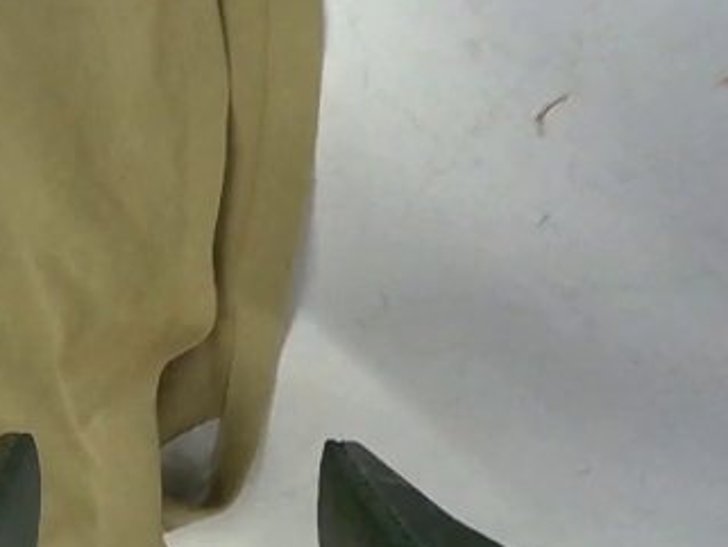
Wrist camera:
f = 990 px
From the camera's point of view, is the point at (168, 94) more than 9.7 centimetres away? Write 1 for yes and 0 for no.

1

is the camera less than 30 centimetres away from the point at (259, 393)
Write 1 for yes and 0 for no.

1

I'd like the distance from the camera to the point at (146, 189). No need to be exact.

approx. 18 centimetres

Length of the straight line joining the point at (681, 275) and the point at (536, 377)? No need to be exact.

approx. 3 centimetres

